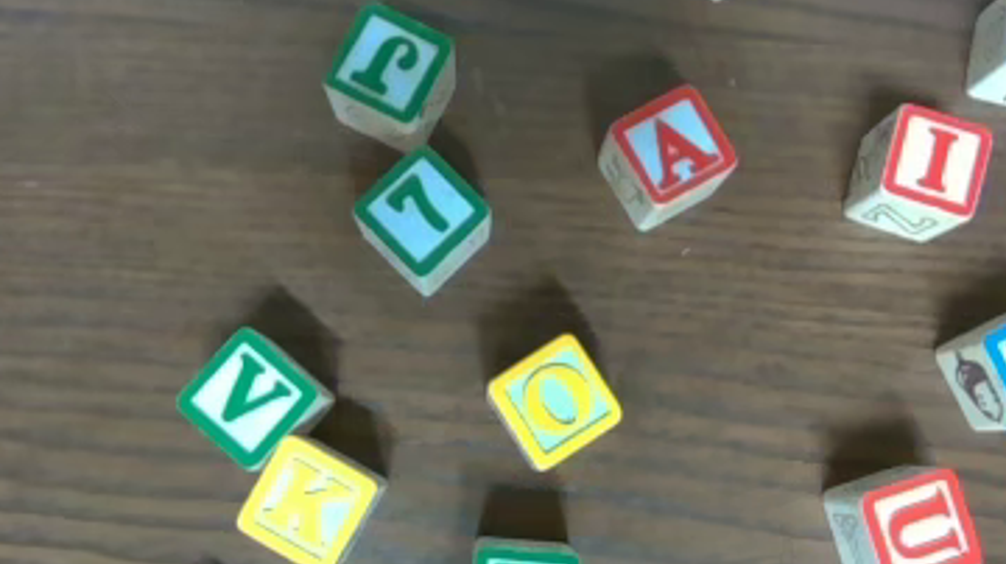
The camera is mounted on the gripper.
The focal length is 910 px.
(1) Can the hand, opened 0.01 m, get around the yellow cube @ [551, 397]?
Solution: no
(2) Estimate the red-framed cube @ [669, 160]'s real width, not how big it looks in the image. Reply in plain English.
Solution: I'd estimate 0.037 m.
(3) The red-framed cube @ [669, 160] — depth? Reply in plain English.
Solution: The camera is 0.268 m from the red-framed cube @ [669, 160].
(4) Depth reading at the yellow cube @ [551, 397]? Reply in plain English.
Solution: 0.259 m from the camera.
